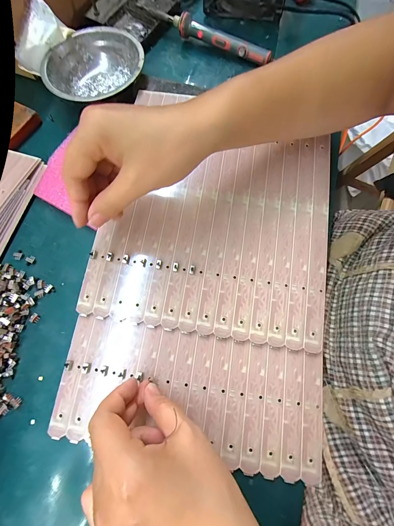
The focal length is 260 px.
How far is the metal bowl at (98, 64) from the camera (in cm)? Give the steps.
Opposite edges: (40, 65), (143, 64)
Actual size ≈ 13.8 cm
Size in the image = √((143 − 40)² + (65 − 64)²) = 103 px
Distance = focal length × actual size / size in the image = 260 × 13.8 / 103 = 34.8 cm
